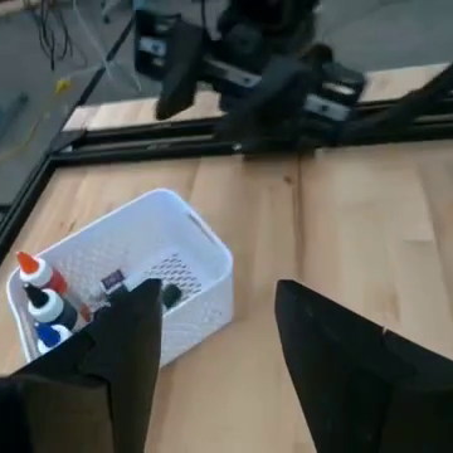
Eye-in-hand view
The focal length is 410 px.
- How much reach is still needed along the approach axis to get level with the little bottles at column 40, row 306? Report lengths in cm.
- approx. 20.6 cm
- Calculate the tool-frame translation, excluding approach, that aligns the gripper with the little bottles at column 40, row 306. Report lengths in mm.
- 133 mm to the left, 124 mm down
